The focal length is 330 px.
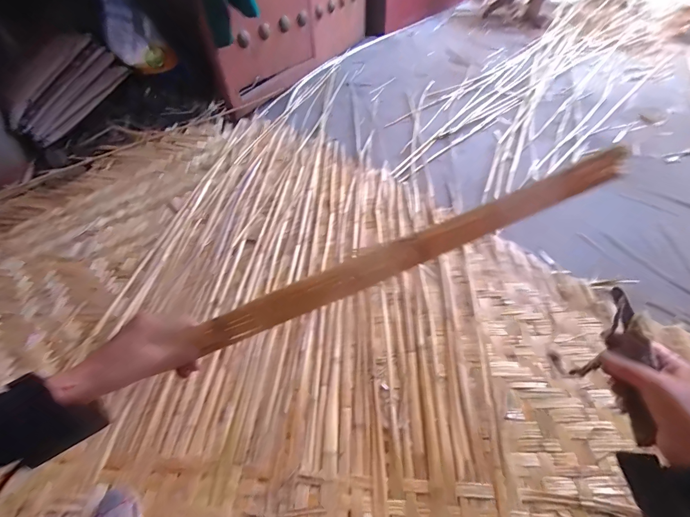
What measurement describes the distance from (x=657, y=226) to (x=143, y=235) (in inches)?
62.15

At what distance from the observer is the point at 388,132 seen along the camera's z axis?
128.3cm

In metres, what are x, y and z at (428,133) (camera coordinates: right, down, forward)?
(0.330, -0.497, 1.291)

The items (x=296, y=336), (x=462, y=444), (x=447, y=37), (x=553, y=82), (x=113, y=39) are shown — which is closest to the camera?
(x=462, y=444)

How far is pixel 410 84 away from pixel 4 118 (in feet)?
5.11

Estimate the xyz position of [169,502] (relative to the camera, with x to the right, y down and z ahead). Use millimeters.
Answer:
(-301, 417, 558)

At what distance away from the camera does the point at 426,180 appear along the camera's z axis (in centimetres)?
110.0

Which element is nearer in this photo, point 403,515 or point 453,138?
point 403,515

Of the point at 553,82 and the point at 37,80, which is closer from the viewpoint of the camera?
the point at 37,80

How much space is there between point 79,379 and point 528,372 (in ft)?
2.46

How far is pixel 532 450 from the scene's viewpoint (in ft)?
1.97

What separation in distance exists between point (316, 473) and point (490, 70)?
1.86 m

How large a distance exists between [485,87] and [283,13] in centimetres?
96.3

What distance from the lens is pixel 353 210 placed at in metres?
1.00

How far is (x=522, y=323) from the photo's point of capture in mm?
758

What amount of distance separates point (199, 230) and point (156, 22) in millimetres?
842

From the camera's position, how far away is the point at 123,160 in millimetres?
1206

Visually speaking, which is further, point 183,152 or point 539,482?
point 183,152

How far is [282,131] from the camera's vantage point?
1307mm

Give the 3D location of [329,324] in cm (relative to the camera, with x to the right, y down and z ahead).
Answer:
(-3.6, 15.5, 76.6)

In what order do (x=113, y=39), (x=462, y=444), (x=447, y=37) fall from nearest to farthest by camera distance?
(x=462, y=444), (x=113, y=39), (x=447, y=37)

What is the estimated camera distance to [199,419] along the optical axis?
0.64 m

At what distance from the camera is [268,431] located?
0.62m
